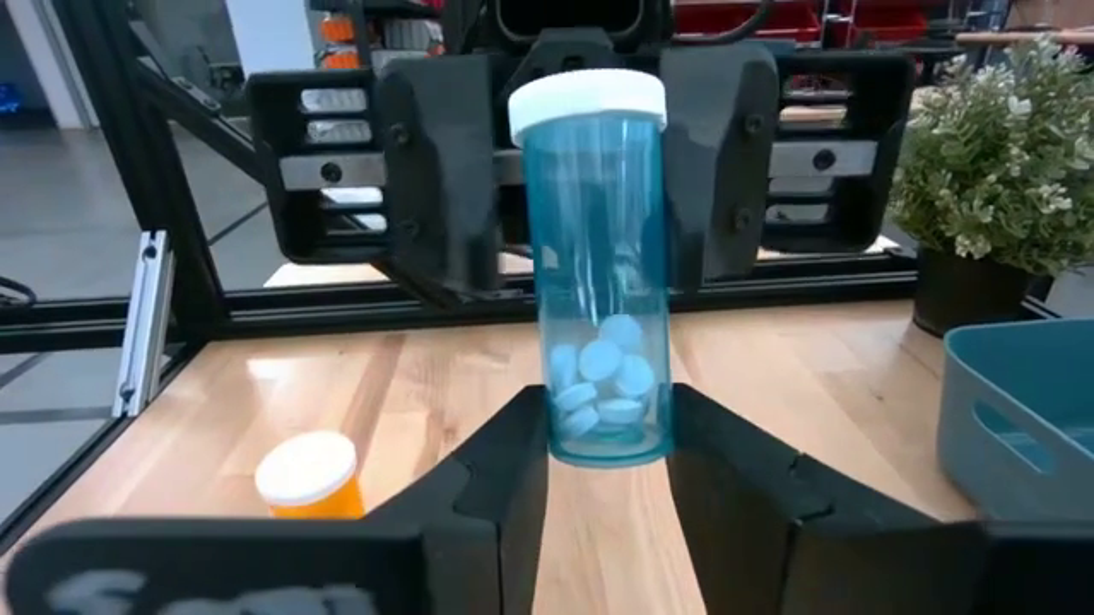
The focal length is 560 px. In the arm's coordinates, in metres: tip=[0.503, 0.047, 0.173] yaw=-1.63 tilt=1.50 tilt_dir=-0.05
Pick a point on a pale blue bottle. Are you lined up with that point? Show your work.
Pale blue bottle: at (595, 272)
Spot straight below the gripper: (601, 404)
Gap right in the image ≈ -0.002 m
Gap up in the image ≈ -0.007 m (measured parallel to the ground, though from here the point appears above the landing spot)
Image right, in the arm's axes = (cos(yaw), sin(yaw)) = (cos(-1.63), sin(-1.63)) = (-0.059, -0.998)
Image up, in the arm's axes = (-sin(yaw), cos(yaw)) = (0.998, -0.059)
Move = gap right × image right + gap up × image up = -0.002 × (-0.059, -0.998) + (-0.007) × (0.998, -0.059) = (-0.007, 0.002) m
New position = tip + move = (0.503, 0.047) + (-0.007, 0.002) = (0.496, 0.049) m
Length of the move = √((-0.007)² + 0.002²) = 0.007 m
Lined up (within 0.02 m)? 0.007 < 0.02, so yes
